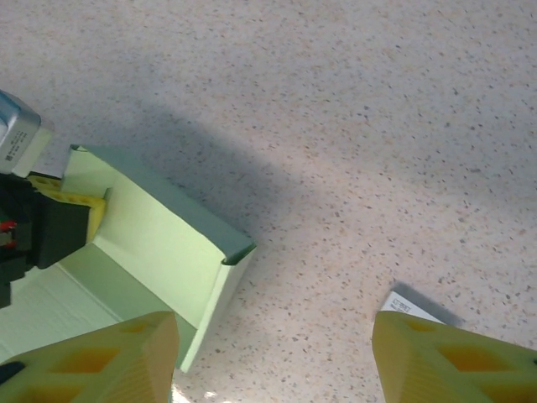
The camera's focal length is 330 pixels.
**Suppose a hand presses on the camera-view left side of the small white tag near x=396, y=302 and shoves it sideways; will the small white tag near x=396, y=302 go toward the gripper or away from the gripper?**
Away from the gripper

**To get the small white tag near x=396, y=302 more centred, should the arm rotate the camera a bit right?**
Yes

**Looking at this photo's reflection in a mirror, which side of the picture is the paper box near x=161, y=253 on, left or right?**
Right

